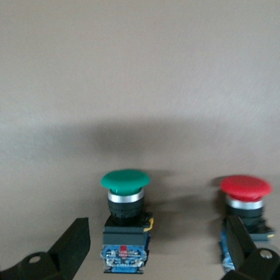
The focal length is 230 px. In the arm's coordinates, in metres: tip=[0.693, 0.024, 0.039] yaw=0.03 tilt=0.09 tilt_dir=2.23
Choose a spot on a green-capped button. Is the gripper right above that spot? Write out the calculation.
Green-capped button: at (125, 222)
Where the gripper would land: (163, 201)
Error right in the picture ≈ -0.028 m
Error up in the picture ≈ -0.010 m
Picture right, in the arm's axes = (cos(yaw), sin(yaw)) = (cos(0.03), sin(0.03)) = (1.000, 0.030)
Picture up, in the arm's axes = (-sin(yaw), cos(yaw)) = (-0.030, 1.000)
Move = error right × picture right + error up × picture up = -0.028 × (1.000, 0.030) + (-0.010) × (-0.030, 1.000) = (-0.028, -0.011) m
Target = tip + move = (0.693, 0.024) + (-0.028, -0.011) = (0.665, 0.013) m
Distance to move = √((-0.028)² + (-0.011)²) = 0.030 m
Lined up (within 0.02 m)? 0.030 ≥ 0.02, so no
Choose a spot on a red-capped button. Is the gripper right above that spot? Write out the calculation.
Red-capped button: at (246, 198)
Where the gripper would land: (163, 201)
Error right in the picture ≈ 0.065 m
Error up in the picture ≈ 0.010 m
Picture right, in the arm's axes = (cos(yaw), sin(yaw)) = (cos(0.03), sin(0.03)) = (1.000, 0.030)
Picture up, in the arm's axes = (-sin(yaw), cos(yaw)) = (-0.030, 1.000)
Move = error right × picture right + error up × picture up = 0.065 × (1.000, 0.030) + 0.010 × (-0.030, 1.000) = (0.065, 0.012) m
Target = tip + move = (0.693, 0.024) + (0.065, 0.012) = (0.758, 0.036) m
Distance to move = √(0.065² + 0.012²) = 0.066 m
Lined up (within 0.02 m)? 0.066 ≥ 0.02, so no
